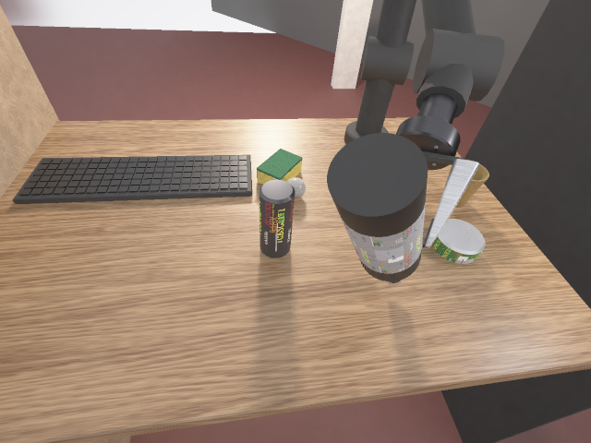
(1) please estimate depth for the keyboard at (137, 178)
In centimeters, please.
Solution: Maybe 63.4 cm.
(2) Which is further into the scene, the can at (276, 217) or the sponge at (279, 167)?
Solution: The sponge, I'd say.
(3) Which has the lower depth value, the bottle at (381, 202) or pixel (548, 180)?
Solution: Looks like the bottle at (381, 202).
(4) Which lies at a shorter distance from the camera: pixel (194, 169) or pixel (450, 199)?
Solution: The nearer one is pixel (450, 199).
